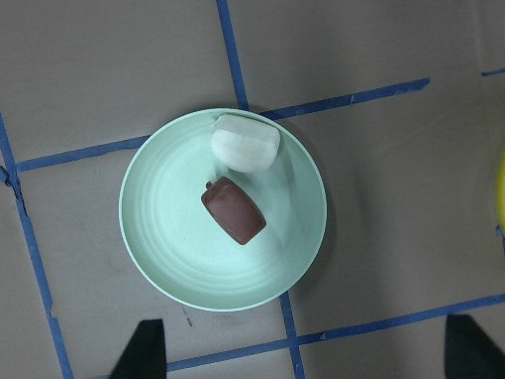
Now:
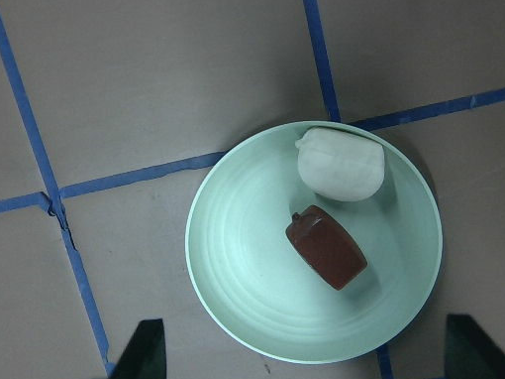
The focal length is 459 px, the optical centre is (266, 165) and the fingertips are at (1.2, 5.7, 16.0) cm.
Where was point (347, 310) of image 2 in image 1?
[252, 265]
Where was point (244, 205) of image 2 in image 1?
[170, 179]
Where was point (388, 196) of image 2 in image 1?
[288, 173]
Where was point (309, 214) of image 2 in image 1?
[219, 183]
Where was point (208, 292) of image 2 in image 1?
[139, 252]
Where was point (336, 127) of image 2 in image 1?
[242, 114]
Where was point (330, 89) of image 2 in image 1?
[241, 87]
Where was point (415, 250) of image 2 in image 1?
[307, 215]
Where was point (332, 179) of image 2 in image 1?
[236, 153]
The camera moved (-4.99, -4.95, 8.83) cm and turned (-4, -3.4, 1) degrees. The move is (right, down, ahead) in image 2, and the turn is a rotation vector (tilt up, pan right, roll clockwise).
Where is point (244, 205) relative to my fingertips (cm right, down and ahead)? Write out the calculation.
Same point in image 1: (170, 179)
Lens distortion: small
Corrected for the turn = (170, 179) rotated by (4, 3.4, -1) degrees = (198, 148)
Parallax in y = 148 - 205 = -57 px
Pixels from centre = 148 - 165 = -17 px
Depth = (focal length * move down - pixels from centre * move ahead) / parallax = (459 * (-4.95) - (-17) * 8.83) / (-57) = (-2272.05 - (-150.11)) / (-57) = -2121.94 / (-57) = 37.2 cm
Right of the camera = (x - centre x) * depth / focal length = (244 - 266) * 37.2 / 459 = -1.8 cm
Down from the camera = (y - centre y) * depth / focal length = (205 - 165) * 37.2 / 459 = 3.2 cm
From the fingertips = (right, down, depth) - fingertips = (-1.8, 3.2, 37.2) - (1.2, 5.7, 16.0) = (-3.0, -2.5, 21.2) cm
Between the fingers? no
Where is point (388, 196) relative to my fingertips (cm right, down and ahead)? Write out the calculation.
Same point in image 1: (288, 173)
Lens distortion: small
Corrected for the turn = (288, 173) rotated by (4, 3.4, -1) degrees = (315, 140)
Parallax in x = 315 - 388 = -73 px
Pixels from centre = 315 - 266 = 49 px
Depth = (focal length * move right - pixels from centre * move ahead) / parallax = (459 * (-4.99) - 49 * 8.83) / (-73) = (-2290.41 - 432.67) / (-73) = -2723.08 / (-73) = 37.3 cm
Right of the camera = (x - centre x) * depth / focal length = (388 - 266) * 37.3 / 459 = 9.9 cm
Down from the camera = (y - centre y) * depth / focal length = (196 - 165) * 37.3 / 459 = 2.5 cm
From the fingertips = (right, down, depth) - fingertips = (9.9, 2.5, 37.3) - (1.2, 5.7, 16.0) = (8.7, -3.2, 21.3) cm
Between the fingers? no
